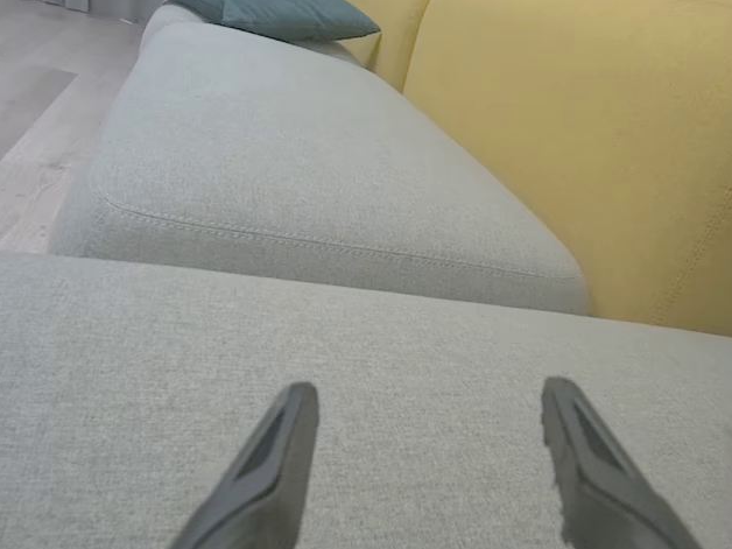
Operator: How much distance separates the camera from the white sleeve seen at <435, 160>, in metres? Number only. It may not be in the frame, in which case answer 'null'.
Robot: null
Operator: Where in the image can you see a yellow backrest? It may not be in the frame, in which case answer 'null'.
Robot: <671, 127>
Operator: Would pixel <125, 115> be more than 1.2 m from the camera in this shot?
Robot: No
